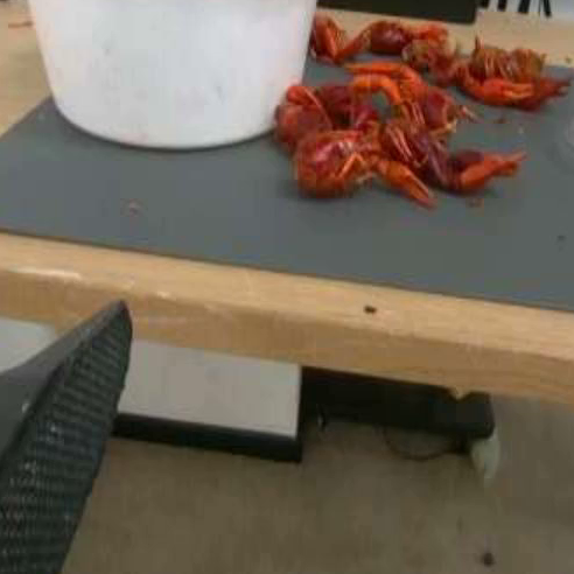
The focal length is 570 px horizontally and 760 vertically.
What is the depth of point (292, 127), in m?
0.379
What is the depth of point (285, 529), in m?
1.105
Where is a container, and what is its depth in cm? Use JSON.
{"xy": [174, 19], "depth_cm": 33.0}
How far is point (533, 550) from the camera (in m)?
1.120
